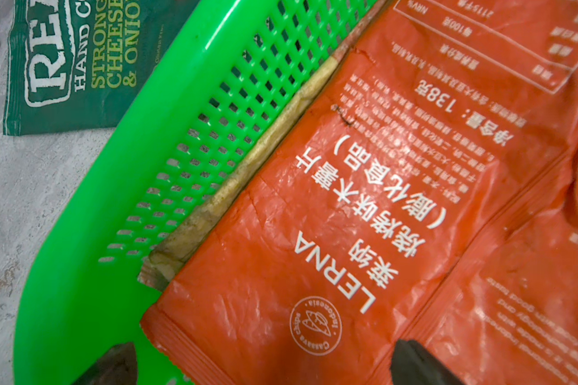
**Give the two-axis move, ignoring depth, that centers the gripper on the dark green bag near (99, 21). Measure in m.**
Centering the claw on the dark green bag near (99, 21) means moving it 0.123 m left and 0.086 m up.

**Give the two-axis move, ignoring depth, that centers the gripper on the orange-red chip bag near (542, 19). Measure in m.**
Centering the claw on the orange-red chip bag near (542, 19) means moving it 0.110 m right and 0.088 m up.

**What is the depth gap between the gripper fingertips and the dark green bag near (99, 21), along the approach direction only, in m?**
In the gripper's forward direction, the gap from the tips to the dark green bag near (99, 21) measures 0.190 m.

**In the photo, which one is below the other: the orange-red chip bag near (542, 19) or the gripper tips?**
The gripper tips appear below the orange-red chip bag near (542, 19) in the photo.

